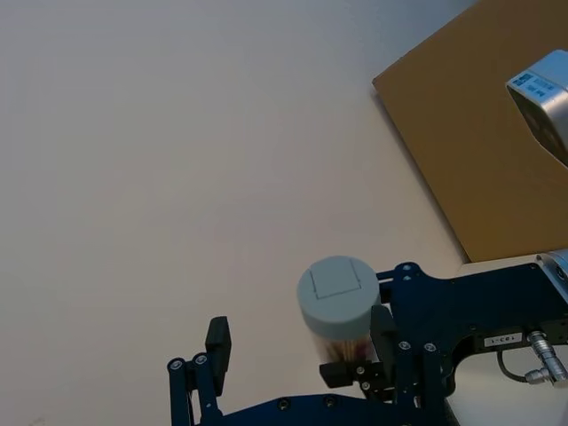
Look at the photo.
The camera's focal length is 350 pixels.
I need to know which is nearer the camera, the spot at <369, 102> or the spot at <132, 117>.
Of the spot at <369, 102> and the spot at <132, 117>, nearest the camera position is the spot at <132, 117>.
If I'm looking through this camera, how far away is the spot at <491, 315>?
Measured from the camera, the spot at <491, 315> is 20.8 centimetres away.
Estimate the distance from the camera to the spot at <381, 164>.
The spot at <381, 164> lies at roughly 77.9 centimetres from the camera.
